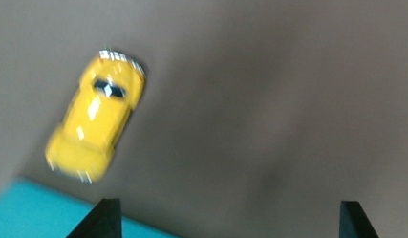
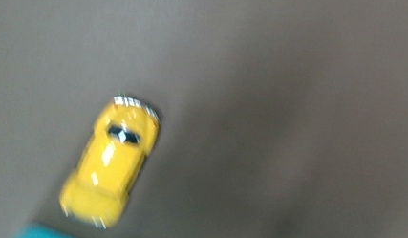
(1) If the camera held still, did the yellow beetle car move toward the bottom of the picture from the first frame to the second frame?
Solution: yes
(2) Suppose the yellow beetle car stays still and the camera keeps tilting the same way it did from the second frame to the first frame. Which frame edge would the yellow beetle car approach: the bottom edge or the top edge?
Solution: the top edge
